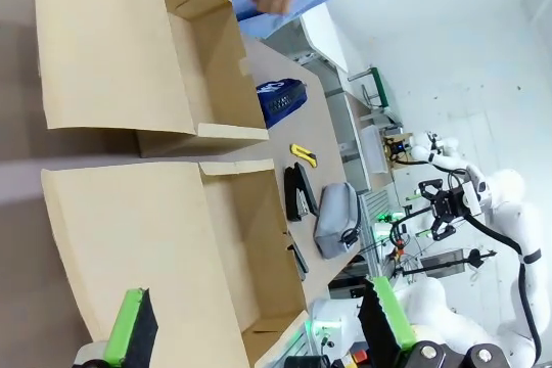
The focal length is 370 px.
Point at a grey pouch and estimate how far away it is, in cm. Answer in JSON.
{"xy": [338, 220], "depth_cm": 85.2}
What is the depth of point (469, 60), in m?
2.578
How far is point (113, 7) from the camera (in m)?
0.300
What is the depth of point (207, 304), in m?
0.324
